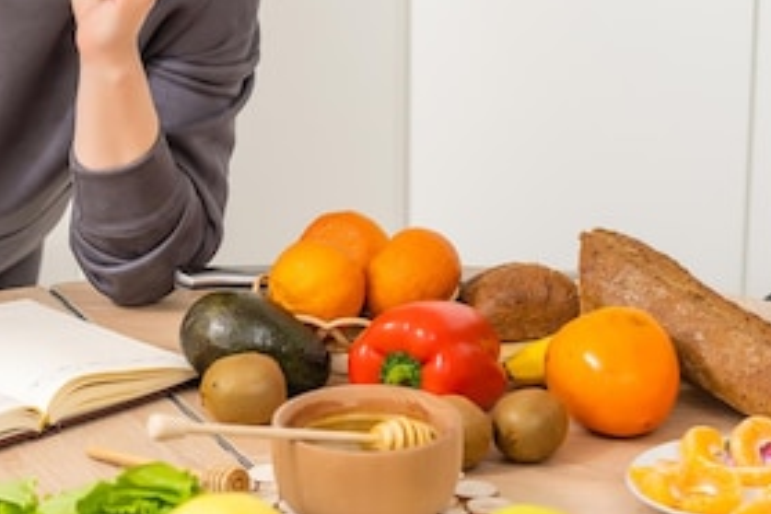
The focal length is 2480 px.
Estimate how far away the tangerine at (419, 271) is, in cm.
181.4
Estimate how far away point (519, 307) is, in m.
1.81
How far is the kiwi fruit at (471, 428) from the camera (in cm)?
158.6
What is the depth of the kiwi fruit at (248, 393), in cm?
163.0
